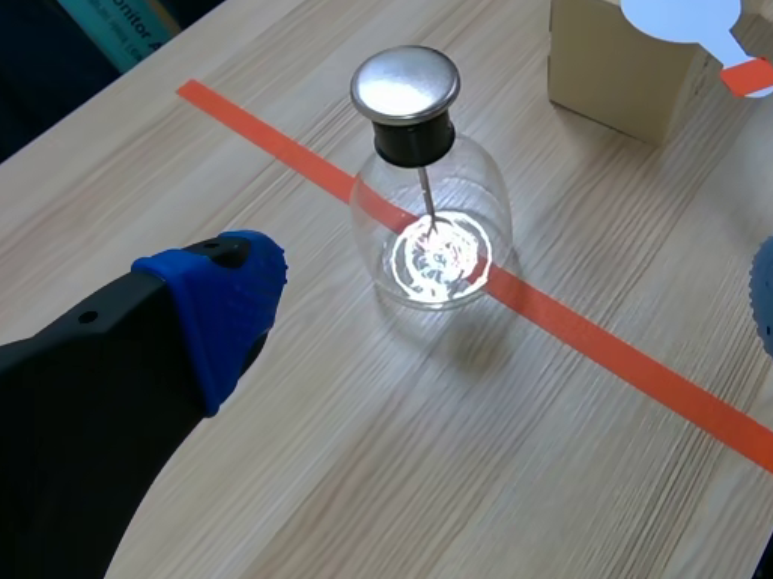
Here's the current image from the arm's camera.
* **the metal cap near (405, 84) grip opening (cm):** 4.8
